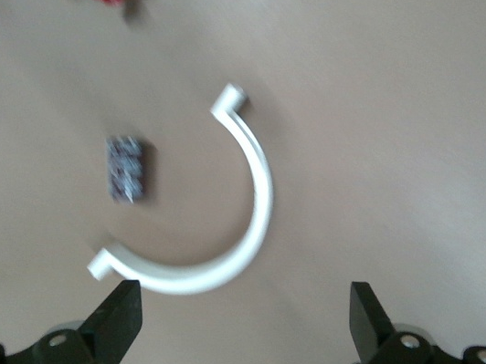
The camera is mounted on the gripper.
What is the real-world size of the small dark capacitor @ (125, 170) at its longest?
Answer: 0.05 m.
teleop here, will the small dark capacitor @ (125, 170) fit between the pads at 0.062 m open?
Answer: yes
